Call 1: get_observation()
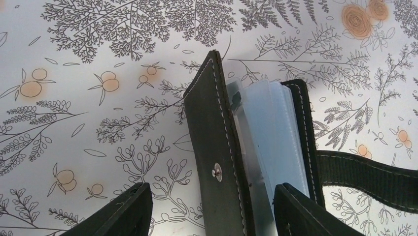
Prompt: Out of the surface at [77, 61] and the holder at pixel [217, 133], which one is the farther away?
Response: the surface at [77, 61]

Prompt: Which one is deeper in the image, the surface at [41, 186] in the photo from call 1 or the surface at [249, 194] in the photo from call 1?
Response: the surface at [41, 186] in the photo from call 1

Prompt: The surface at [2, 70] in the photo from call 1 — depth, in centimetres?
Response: around 13.3 cm

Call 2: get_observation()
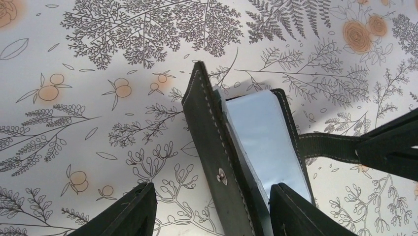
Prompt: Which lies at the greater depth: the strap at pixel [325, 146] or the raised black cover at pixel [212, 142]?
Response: the strap

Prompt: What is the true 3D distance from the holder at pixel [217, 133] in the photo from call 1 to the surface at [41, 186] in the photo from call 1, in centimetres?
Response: around 11.4 cm

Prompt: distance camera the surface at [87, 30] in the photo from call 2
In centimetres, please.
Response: around 15.7 cm

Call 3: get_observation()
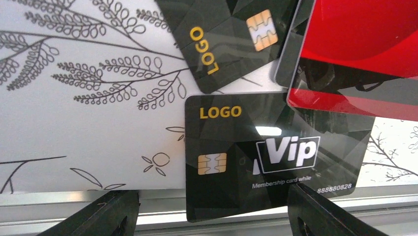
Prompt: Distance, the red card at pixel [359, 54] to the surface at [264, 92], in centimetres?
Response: around 4.1 cm

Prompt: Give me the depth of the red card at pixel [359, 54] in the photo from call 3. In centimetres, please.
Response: around 8.1 cm

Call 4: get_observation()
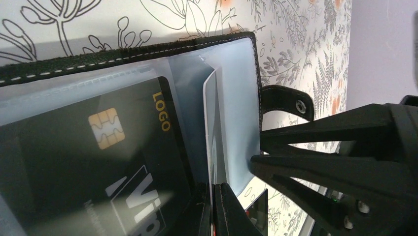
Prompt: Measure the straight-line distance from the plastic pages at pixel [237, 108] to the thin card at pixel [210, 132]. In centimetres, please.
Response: around 3.6 cm

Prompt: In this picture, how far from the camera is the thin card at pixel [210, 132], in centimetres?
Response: around 9.9 cm

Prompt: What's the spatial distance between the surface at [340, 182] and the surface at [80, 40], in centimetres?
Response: around 12.6 cm

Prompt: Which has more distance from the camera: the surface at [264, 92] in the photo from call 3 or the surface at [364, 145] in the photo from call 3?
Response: the surface at [364, 145] in the photo from call 3

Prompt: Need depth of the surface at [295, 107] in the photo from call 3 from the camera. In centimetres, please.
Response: around 8.2 cm

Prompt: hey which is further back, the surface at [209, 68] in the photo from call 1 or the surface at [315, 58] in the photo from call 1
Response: the surface at [315, 58] in the photo from call 1

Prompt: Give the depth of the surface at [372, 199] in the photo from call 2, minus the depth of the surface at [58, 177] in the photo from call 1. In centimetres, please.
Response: 7.1 cm

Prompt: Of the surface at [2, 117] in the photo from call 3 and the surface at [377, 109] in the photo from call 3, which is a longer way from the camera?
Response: the surface at [377, 109] in the photo from call 3

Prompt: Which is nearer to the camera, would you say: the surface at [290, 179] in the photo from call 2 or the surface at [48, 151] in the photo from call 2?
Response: the surface at [48, 151] in the photo from call 2

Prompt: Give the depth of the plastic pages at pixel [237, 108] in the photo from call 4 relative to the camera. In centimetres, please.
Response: around 12.9 cm

